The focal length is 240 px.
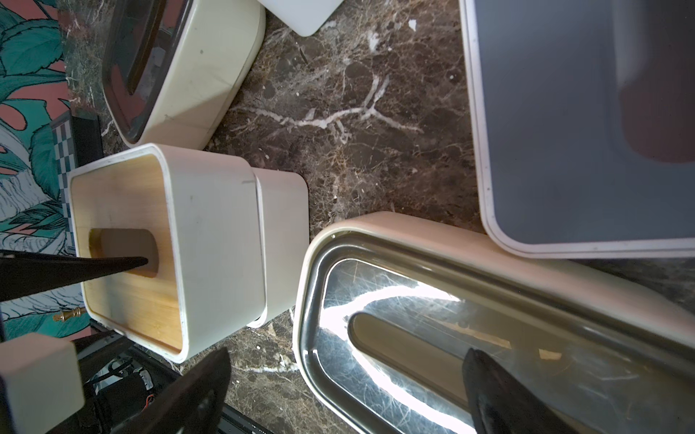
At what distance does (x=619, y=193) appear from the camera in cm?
9.0

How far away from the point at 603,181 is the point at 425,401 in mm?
123

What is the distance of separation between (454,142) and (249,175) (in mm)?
148

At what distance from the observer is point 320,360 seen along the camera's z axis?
6.19 inches

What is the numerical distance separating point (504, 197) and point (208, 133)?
29.8cm

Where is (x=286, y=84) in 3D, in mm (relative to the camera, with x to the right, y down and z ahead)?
(-56, -125, 236)

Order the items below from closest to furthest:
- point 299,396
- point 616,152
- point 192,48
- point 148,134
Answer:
point 616,152 < point 192,48 < point 148,134 < point 299,396

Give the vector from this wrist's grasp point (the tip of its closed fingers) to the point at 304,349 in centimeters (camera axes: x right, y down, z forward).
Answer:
(-2.6, 2.7, 6.5)

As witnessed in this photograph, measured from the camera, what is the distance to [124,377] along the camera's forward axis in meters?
0.430

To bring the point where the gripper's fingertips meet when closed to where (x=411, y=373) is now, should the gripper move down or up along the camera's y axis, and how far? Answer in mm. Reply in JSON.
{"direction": "down", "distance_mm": 25}

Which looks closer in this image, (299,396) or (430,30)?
(430,30)

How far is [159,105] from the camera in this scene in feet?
0.736

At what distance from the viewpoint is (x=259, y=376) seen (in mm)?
299

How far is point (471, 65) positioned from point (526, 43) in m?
0.020

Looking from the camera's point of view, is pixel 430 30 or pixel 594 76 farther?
pixel 430 30

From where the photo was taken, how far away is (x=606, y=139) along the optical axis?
0.298 feet

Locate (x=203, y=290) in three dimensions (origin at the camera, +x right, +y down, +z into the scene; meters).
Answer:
(-0.084, 0.038, 0.146)

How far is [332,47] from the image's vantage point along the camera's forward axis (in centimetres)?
20.9

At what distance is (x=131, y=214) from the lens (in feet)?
0.542

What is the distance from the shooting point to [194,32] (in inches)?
7.68

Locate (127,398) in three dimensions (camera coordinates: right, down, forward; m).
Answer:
(-0.365, 0.275, 0.409)

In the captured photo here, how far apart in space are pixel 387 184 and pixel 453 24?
0.356ft

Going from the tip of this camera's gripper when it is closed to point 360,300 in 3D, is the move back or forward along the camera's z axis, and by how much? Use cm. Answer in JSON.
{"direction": "forward", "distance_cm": 4.5}

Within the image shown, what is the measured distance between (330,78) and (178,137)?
177 mm

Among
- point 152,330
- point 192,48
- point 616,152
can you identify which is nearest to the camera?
point 616,152

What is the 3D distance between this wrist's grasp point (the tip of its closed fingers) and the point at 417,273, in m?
0.053

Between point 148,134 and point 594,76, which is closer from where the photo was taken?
point 594,76
